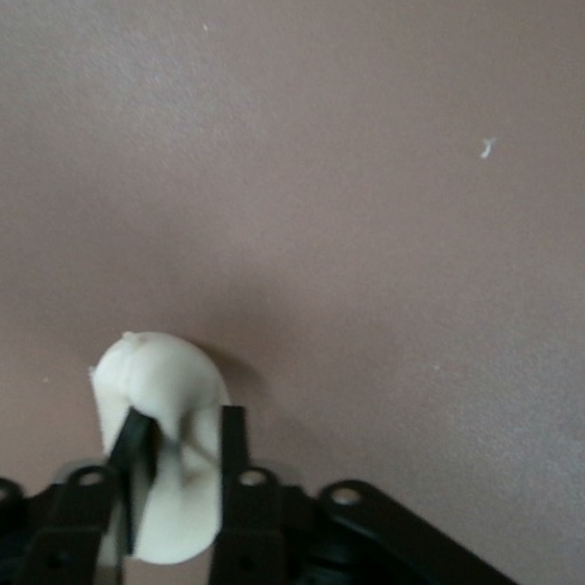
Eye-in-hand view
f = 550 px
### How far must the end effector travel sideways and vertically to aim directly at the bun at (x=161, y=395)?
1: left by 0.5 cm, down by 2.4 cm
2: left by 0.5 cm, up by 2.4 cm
2

